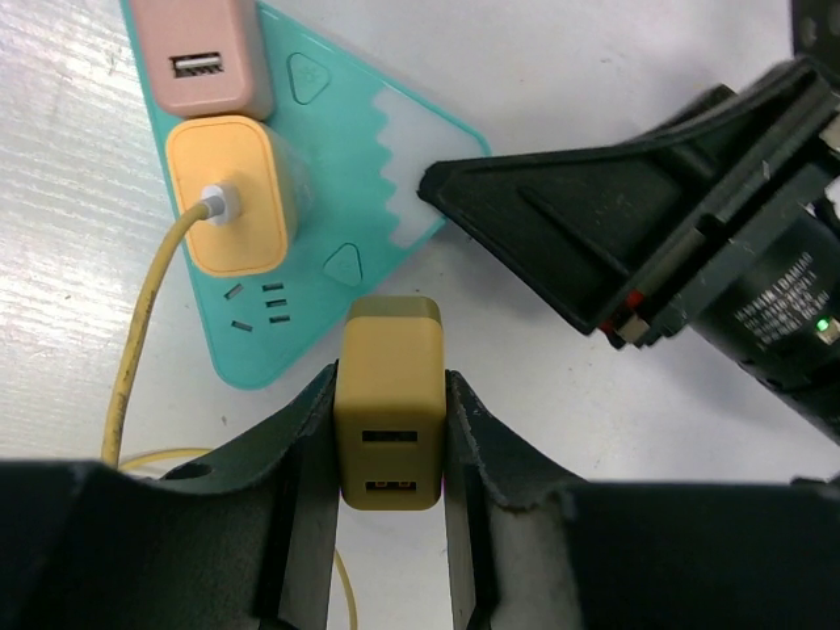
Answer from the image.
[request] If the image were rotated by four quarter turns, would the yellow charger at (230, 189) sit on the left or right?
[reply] left
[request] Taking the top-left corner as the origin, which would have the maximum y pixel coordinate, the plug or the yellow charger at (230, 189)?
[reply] the plug
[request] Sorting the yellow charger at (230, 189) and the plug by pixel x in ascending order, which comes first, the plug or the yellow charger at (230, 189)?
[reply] the yellow charger
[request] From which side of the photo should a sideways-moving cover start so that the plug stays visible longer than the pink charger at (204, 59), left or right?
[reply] left
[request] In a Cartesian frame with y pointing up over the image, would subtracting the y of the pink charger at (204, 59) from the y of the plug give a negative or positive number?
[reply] negative
